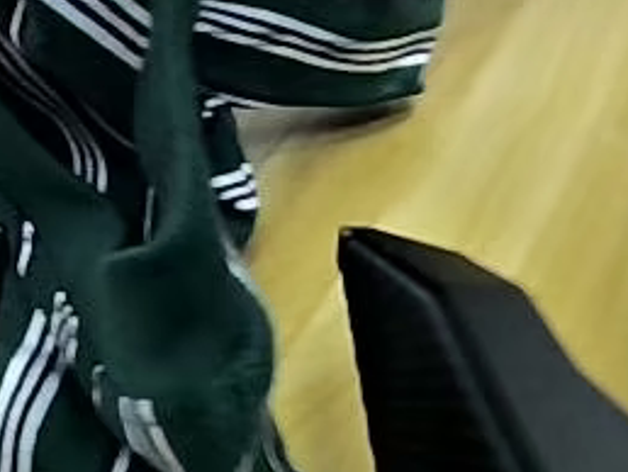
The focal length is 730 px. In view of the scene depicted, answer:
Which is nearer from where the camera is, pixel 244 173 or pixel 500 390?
pixel 500 390

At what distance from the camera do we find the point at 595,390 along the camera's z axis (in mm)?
71

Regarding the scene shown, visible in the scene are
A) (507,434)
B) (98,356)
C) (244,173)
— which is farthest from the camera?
(244,173)

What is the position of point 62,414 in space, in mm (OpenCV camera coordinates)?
(-43, 31, 125)

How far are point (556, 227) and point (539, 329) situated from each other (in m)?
0.096

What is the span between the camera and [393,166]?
0.619ft

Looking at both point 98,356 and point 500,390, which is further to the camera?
point 98,356

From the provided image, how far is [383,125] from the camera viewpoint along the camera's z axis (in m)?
0.200

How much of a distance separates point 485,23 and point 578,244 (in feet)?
0.297

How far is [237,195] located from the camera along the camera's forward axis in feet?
0.585

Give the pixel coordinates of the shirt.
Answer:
[135,100]

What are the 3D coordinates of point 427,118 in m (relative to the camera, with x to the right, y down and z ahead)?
(0.028, -0.031, 0.200)

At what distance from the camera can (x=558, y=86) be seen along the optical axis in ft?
0.663

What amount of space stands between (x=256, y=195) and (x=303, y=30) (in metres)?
0.042

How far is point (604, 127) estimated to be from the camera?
188mm

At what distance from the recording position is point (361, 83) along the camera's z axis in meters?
0.192

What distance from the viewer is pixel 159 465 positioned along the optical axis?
0.393ft
